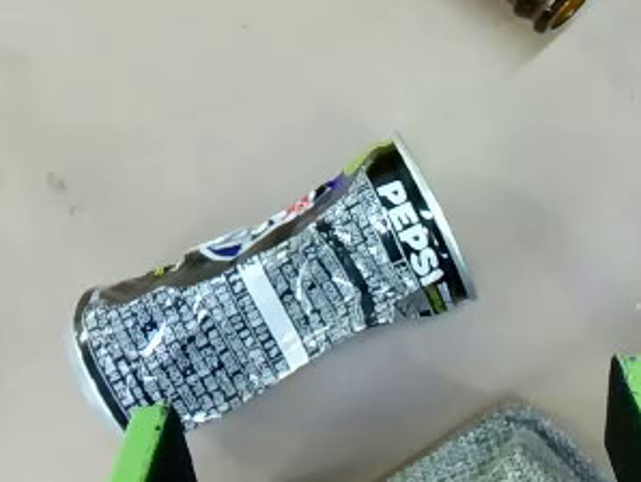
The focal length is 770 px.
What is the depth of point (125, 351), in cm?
20.4
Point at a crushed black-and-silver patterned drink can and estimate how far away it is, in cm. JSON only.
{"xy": [203, 332], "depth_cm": 20.3}
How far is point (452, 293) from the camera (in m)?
0.194
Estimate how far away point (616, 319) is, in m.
0.221
